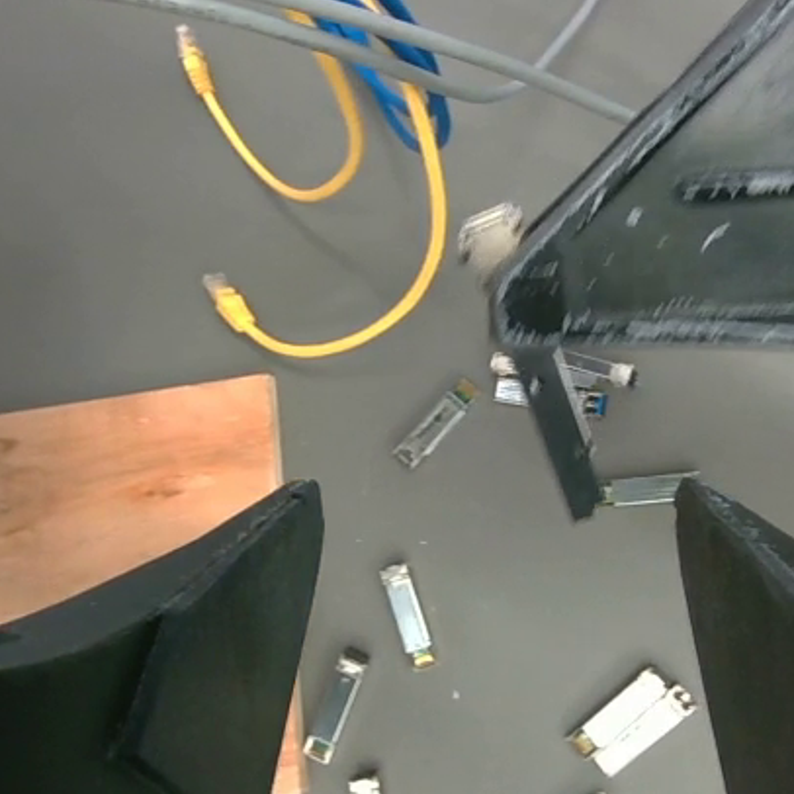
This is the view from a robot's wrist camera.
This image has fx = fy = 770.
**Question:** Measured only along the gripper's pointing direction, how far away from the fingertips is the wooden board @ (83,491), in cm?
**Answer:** 15.0 cm

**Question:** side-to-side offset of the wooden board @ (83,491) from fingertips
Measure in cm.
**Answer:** 23.0 cm to the left

